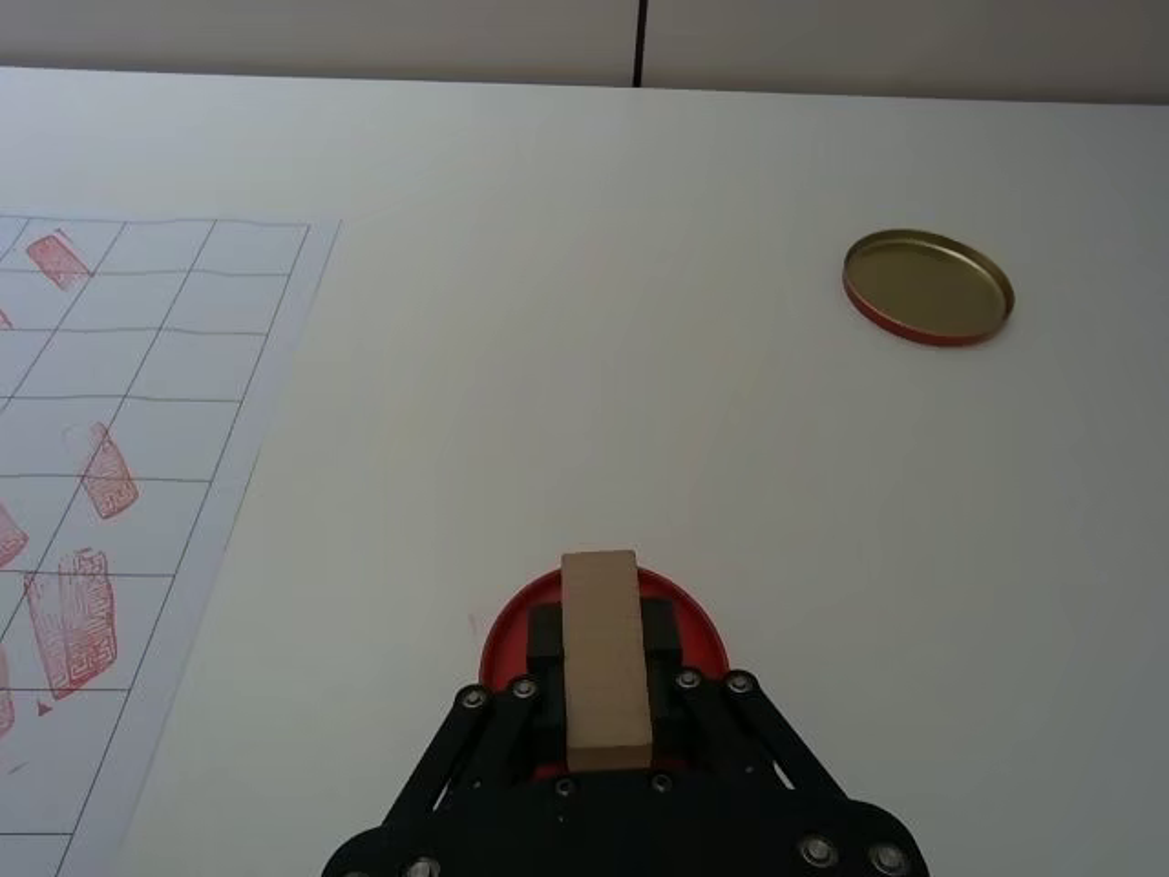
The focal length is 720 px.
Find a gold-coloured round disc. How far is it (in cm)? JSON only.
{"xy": [926, 284], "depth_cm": 29.2}
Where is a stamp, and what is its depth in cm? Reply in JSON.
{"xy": [609, 667], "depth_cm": 15.3}
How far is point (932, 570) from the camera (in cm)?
21.7
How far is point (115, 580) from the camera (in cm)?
20.6
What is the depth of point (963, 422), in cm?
25.3
